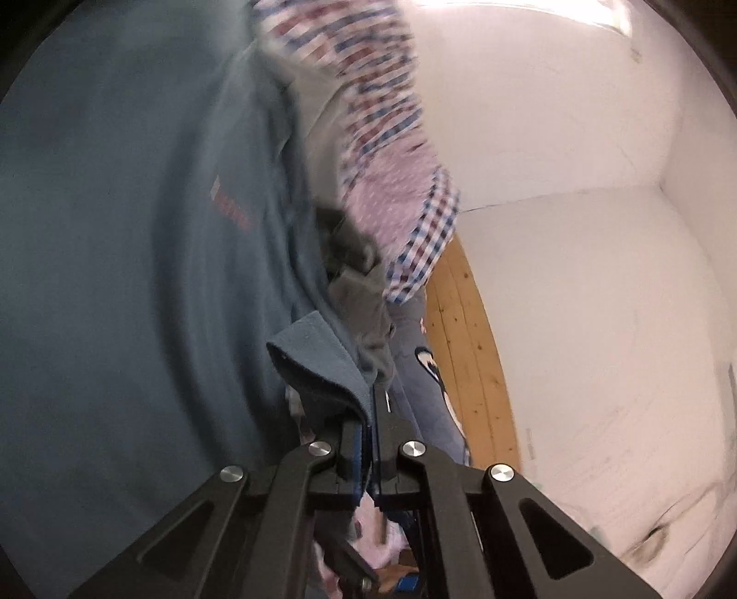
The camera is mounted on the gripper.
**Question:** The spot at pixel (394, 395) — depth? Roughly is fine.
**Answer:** Estimated at 73 centimeters.

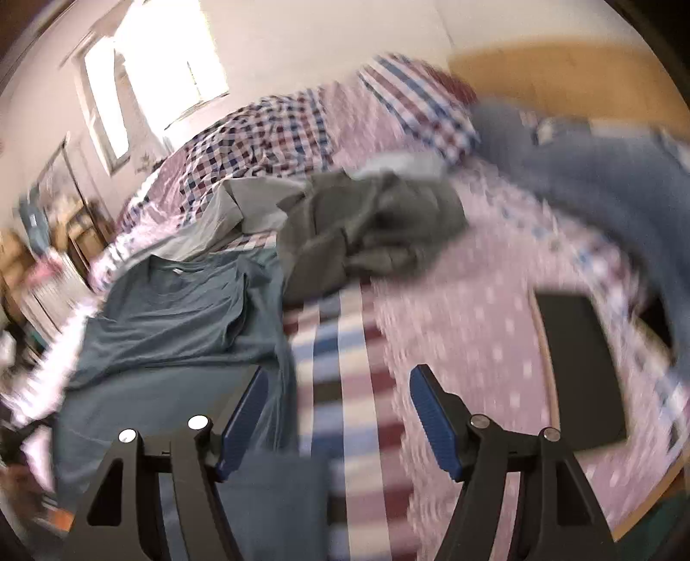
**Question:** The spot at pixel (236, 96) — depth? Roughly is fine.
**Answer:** Estimated at 95 centimeters.

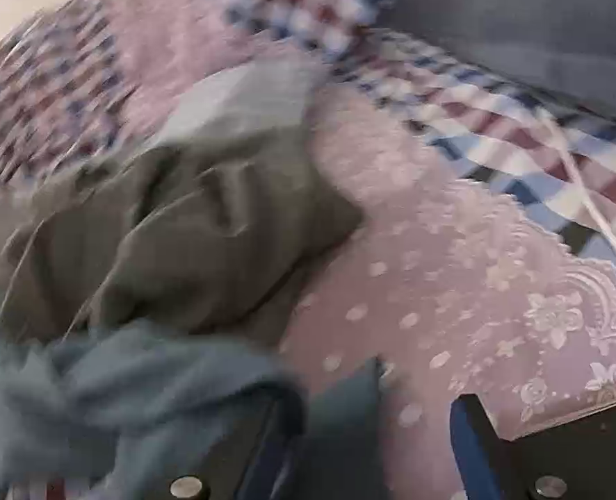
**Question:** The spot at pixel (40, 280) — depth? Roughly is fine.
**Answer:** Estimated at 28 centimeters.

